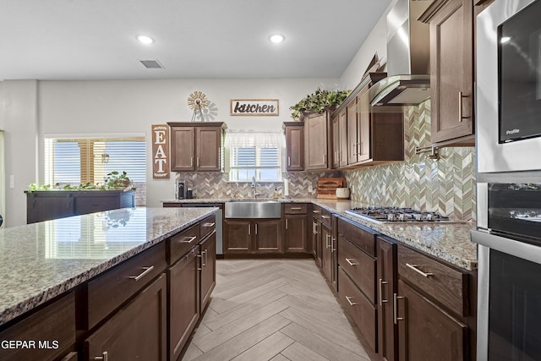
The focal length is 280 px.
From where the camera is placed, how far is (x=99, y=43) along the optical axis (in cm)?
371

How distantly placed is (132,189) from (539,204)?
5.07m

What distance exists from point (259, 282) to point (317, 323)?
1.07m

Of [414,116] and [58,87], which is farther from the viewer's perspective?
[58,87]

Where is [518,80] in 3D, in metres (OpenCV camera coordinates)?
(0.68, -0.27, 0.76)

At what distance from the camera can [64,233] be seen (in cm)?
137

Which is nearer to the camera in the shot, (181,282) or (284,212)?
(181,282)

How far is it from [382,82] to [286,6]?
5.56ft

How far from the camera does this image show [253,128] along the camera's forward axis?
4980mm

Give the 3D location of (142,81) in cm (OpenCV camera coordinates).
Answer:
(-231, -178, 500)

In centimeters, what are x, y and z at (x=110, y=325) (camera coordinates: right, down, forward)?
(-54, 49, 93)

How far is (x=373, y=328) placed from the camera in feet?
5.60

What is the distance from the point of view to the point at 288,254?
4250 mm

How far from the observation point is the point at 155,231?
1.44 metres

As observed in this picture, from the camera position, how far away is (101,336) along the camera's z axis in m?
0.88

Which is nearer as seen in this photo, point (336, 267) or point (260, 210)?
point (336, 267)

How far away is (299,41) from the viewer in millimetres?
3680

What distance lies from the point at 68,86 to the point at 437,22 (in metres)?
5.80

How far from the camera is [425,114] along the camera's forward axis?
7.49 ft

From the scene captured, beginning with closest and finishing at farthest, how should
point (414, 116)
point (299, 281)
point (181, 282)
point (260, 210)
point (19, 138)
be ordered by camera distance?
1. point (181, 282)
2. point (414, 116)
3. point (299, 281)
4. point (260, 210)
5. point (19, 138)

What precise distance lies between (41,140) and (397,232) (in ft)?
20.0

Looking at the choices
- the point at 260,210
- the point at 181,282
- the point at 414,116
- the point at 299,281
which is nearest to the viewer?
the point at 181,282

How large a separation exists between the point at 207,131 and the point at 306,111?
1652mm
